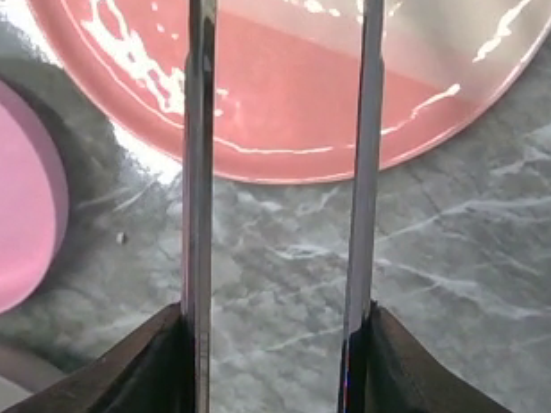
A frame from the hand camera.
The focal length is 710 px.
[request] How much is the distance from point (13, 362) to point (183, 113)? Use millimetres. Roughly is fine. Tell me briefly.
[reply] Straight line: 117 mm.
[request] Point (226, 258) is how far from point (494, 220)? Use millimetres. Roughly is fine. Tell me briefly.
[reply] It comes to 109 mm.
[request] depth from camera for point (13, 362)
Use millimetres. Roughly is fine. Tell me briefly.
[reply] It's 275 mm away.
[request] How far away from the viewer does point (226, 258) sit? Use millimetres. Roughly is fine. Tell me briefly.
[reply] 292 mm, roughly.
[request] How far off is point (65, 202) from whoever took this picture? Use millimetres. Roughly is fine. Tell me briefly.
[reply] About 278 mm from the camera.
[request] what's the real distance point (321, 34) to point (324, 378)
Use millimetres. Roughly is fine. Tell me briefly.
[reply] Just about 140 mm.
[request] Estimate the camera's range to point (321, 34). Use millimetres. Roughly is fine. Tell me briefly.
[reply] Depth: 261 mm.
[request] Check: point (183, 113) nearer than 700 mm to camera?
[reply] Yes.
